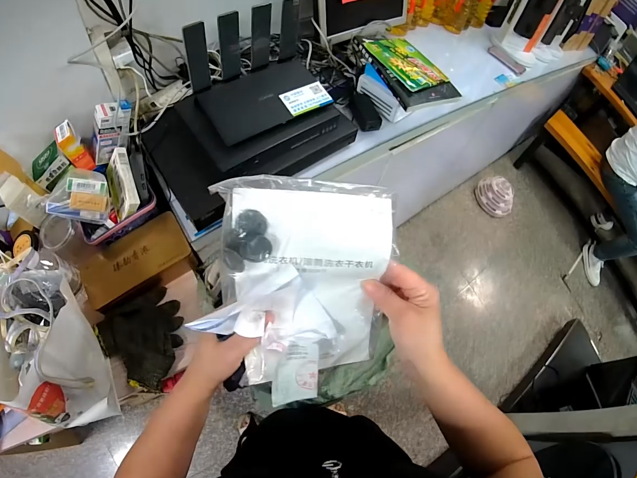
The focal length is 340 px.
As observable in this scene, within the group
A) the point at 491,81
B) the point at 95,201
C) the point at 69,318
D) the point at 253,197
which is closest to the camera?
the point at 253,197

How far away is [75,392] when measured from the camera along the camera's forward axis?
410mm

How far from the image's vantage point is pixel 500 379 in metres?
1.270

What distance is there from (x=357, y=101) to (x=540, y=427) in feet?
3.804

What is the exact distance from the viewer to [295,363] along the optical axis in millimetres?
345

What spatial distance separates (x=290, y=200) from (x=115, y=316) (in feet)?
1.647

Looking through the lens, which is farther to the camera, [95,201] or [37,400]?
[95,201]

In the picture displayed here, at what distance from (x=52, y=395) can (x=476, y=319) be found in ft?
5.250

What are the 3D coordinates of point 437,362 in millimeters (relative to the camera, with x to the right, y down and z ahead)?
(122, 123, 310)

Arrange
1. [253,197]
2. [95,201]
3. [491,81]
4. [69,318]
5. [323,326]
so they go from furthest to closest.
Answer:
1. [491,81]
2. [95,201]
3. [69,318]
4. [323,326]
5. [253,197]

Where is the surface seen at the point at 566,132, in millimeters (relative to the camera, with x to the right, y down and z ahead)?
(1365, -595, 1418)

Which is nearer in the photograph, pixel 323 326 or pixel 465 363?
pixel 323 326

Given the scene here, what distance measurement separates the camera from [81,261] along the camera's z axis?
59.4cm

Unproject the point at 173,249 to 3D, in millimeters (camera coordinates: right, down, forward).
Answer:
(-272, 19, 594)

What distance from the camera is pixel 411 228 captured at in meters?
1.622

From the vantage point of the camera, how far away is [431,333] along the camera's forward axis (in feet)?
1.033

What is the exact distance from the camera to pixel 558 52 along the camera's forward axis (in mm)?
1155

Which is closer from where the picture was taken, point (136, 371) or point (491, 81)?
point (136, 371)

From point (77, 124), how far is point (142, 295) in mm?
392

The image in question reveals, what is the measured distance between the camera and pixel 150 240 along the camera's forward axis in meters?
0.603

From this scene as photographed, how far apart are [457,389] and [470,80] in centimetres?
145.5

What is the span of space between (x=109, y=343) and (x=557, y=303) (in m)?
1.947

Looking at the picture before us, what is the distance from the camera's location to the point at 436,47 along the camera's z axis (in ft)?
4.204
